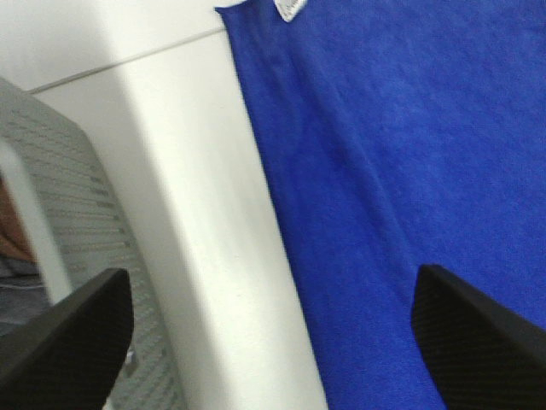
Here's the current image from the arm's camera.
The nearer to the camera, of the basket @ (60, 222) and the spot at pixel (345, 86), is the basket @ (60, 222).
The vector from the basket @ (60, 222) to the spot at pixel (88, 384) has a length of 6 inches.
From the lens, the spot at pixel (359, 234) is about 14 inches away.
Going straight from the spot at pixel (345, 86) to the spot at pixel (20, 225) covers 11 inches.
The real-world distance between the spot at pixel (386, 18) and the spot at pixel (281, 190) is approximately 7 inches.
